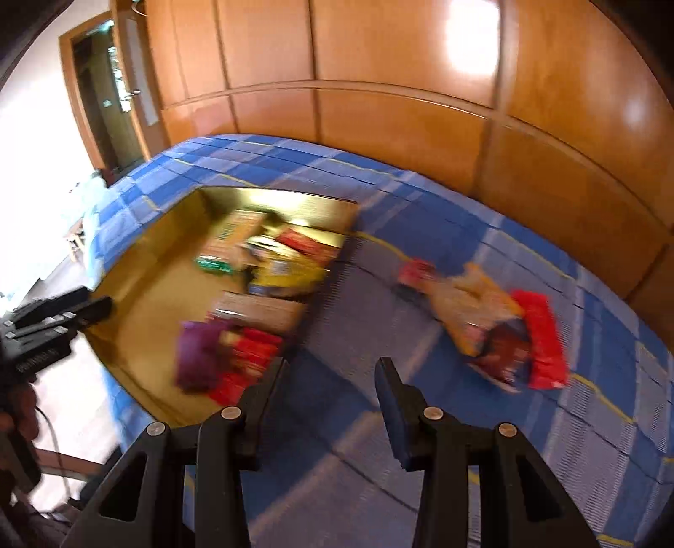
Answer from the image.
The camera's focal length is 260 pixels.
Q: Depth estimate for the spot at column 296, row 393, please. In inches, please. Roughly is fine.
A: Around 8 in
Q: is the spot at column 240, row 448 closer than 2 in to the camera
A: No
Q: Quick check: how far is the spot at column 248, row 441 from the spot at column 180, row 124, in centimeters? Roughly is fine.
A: Around 145 cm
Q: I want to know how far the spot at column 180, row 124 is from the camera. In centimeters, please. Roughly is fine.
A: Around 93 cm
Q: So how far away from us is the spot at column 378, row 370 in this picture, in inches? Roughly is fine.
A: Around 4 in
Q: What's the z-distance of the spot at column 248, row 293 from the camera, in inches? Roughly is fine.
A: Around 9 in
